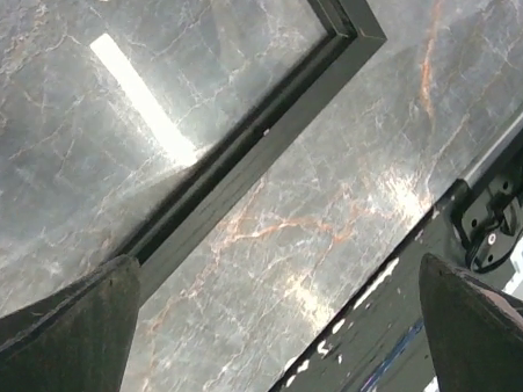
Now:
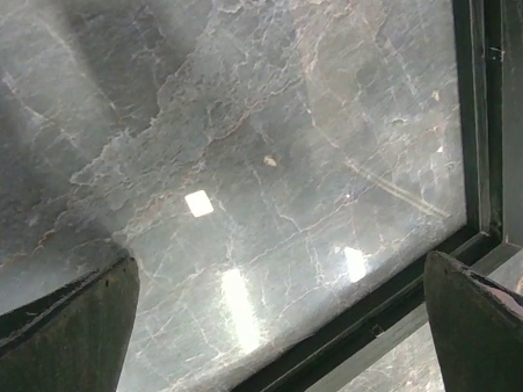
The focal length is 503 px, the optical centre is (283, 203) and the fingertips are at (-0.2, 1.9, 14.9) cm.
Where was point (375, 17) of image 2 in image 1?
out of view
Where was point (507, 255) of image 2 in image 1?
[371, 48]
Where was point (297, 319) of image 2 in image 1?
[192, 136]
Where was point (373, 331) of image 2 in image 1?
[263, 136]
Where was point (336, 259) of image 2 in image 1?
[205, 77]
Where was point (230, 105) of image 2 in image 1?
out of view
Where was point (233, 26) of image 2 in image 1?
out of view
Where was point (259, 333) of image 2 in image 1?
[160, 151]
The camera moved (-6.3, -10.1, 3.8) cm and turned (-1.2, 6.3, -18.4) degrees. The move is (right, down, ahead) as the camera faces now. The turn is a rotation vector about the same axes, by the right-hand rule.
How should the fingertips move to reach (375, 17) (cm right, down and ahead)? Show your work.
In image 1: out of view, so can't triangulate
Depth ≈ 16.1 cm
Right of the camera = (x - centre x) * depth / focal length = (375 - 283) * 16.1 / 503 = 2.9 cm
Down from the camera = (y - centre y) * depth / focal length = (17 - 203) * 16.1 / 503 = -6.0 cm
Offset = (right, down, depth) - fingertips = (2.9, -6.0, 16.1) - (-0.2, 1.9, 14.9) = (3.1, -7.9, 1.2) cm
Between the fingers? no
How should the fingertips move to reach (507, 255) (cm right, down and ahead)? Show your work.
In image 1: (371, 48)
Lens distortion: small
With the camera's turn undone = (371, 48) rotated by (1.2, -6.3, 18.4) degrees = (361, 66)
Shift in y = 66 - 255 = -189 px
Pixels from centre = 66 - 203 = -137 px
Depth = (focal length * move down - pixels from centre * move ahead) / shift = (503 * (-10.1) - (-137) * 3.8) / (-189) = (-5080.3 - (-520.6)) / (-189) = -4559.7 / (-189) = 24.1 cm
Right of the camera = (x - centre x) * depth / focal length = (507 - 283) * 24.1 / 503 = 10.7 cm
Down from the camera = (y - centre y) * depth / focal length = (255 - 203) * 24.1 / 503 = 2.5 cm
Offset = (right, down, depth) - fingertips = (10.7, 2.5, 24.1) - (-0.2, 1.9, 14.9) = (10.9, 0.6, 9.2) cm
Between the fingers? no
